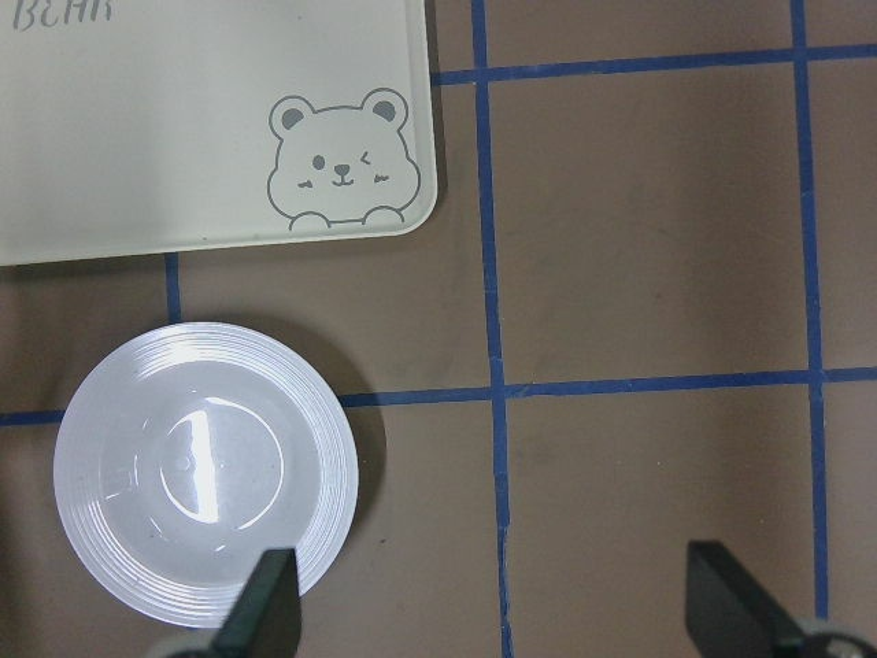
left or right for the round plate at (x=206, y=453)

left

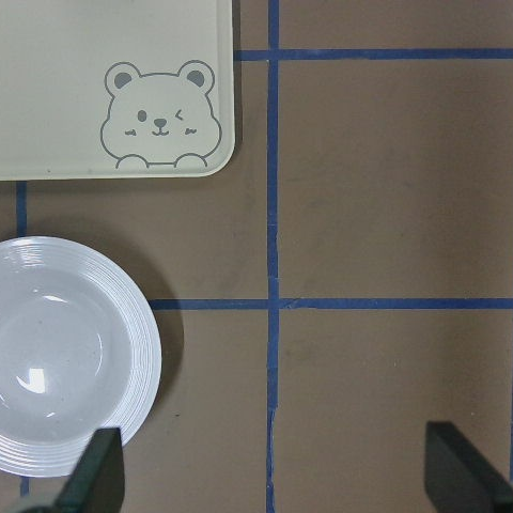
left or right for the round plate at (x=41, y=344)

left

